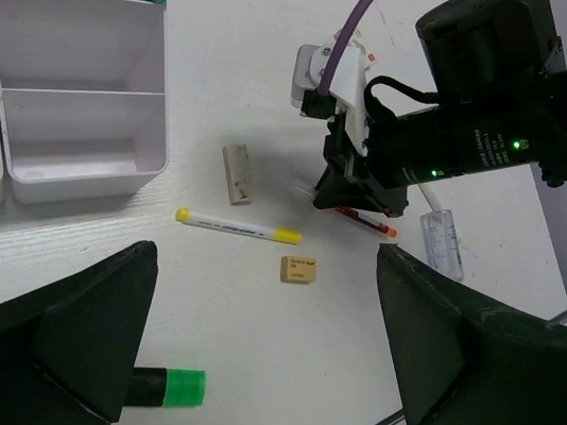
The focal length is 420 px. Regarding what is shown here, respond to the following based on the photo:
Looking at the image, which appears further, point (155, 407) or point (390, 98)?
point (390, 98)

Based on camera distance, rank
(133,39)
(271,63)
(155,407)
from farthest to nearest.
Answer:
(271,63), (155,407), (133,39)

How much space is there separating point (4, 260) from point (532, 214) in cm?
70.8

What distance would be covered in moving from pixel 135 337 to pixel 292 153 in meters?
0.325

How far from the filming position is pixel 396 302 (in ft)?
0.405

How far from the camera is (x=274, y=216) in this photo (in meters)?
0.407

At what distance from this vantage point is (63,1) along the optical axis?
0.232 metres

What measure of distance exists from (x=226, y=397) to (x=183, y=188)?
0.181 m

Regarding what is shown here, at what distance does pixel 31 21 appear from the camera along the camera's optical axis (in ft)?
0.788

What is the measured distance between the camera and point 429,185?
542mm

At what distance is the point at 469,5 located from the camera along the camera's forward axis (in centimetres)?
24.0

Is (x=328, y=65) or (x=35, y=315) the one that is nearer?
(x=35, y=315)

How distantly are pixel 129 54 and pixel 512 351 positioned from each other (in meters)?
0.311

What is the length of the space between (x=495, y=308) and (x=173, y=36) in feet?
1.248

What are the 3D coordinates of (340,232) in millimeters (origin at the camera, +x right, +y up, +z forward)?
(61, -21, 448)

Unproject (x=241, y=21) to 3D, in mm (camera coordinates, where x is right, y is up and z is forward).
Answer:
(-44, 199, 430)

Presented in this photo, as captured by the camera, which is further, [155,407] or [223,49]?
[223,49]

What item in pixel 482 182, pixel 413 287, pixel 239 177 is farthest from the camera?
pixel 482 182

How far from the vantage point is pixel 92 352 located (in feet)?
0.332

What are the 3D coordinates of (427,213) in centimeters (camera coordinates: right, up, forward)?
(18.2, 0.0, 53.0)

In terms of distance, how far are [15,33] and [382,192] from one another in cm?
27.5

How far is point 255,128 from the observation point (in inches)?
16.34

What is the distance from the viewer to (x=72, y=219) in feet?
1.024
